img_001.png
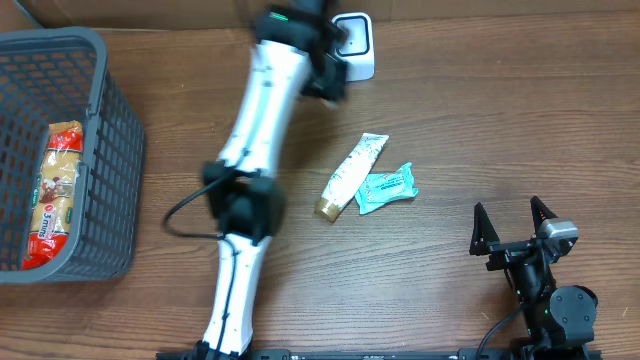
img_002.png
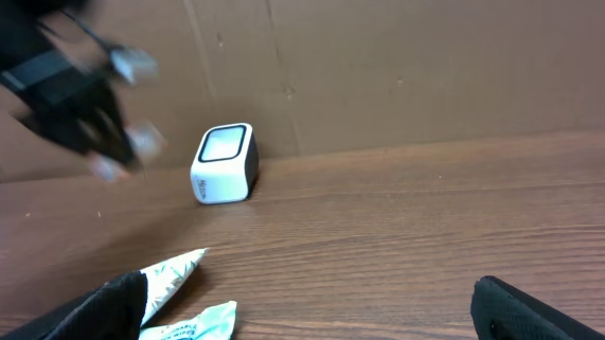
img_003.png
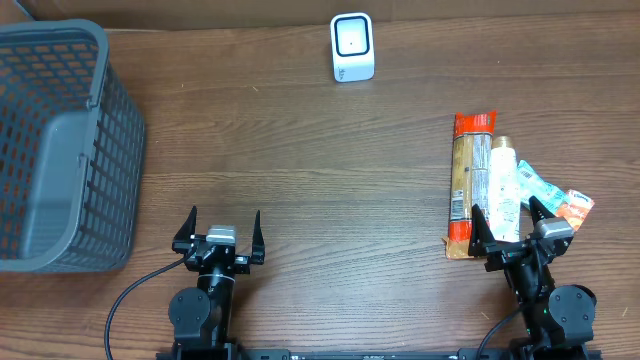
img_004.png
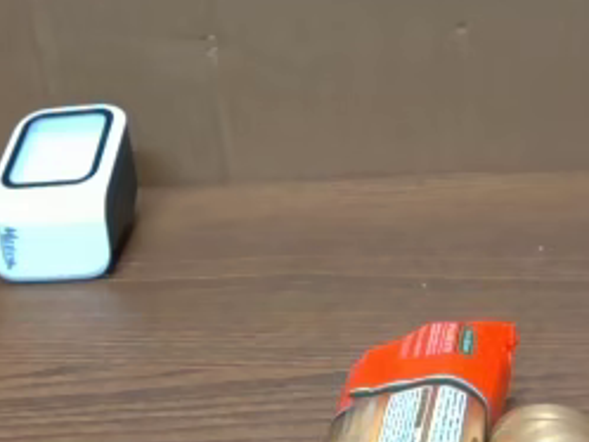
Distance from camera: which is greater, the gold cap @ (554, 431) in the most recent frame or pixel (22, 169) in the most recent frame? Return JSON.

{"result": "pixel (22, 169) in the most recent frame"}

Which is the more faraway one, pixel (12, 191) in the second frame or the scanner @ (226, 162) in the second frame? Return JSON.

{"result": "pixel (12, 191) in the second frame"}

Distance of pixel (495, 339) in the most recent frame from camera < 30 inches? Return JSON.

{"result": true}

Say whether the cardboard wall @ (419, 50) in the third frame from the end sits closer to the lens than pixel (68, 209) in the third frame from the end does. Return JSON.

{"result": true}

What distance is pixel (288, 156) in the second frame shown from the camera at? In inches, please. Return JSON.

{"result_in": 26.4}

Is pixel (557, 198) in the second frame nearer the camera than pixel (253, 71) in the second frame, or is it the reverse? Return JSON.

{"result": "pixel (557, 198) in the second frame"}

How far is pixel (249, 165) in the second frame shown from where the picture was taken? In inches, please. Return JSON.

{"result_in": 21.9}

